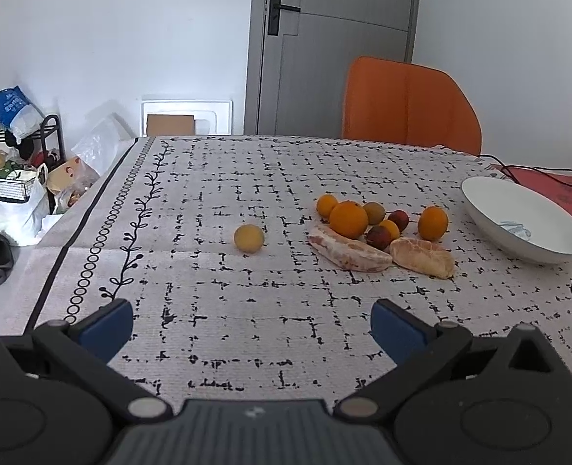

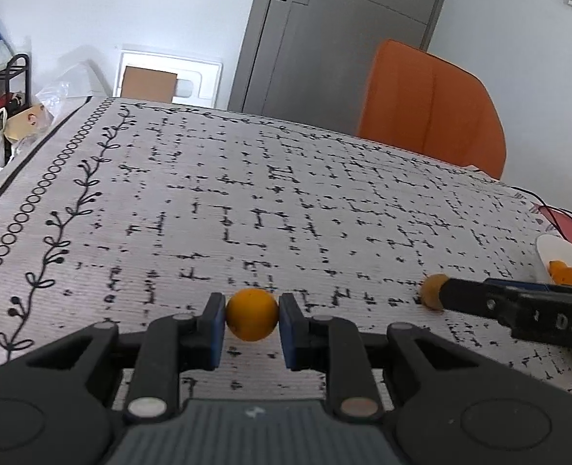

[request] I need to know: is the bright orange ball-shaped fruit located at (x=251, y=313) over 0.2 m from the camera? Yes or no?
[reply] no
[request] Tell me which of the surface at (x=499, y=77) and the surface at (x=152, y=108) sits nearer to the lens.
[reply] surface at (x=152, y=108)
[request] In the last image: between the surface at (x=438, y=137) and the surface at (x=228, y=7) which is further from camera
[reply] surface at (x=228, y=7)
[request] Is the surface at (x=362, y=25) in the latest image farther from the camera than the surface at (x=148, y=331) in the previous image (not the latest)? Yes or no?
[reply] yes
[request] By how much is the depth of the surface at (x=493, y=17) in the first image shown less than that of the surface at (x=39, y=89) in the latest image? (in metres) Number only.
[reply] 0.26
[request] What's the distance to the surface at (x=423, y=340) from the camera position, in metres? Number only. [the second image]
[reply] 0.09
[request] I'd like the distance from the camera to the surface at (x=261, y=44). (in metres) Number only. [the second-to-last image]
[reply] 1.61
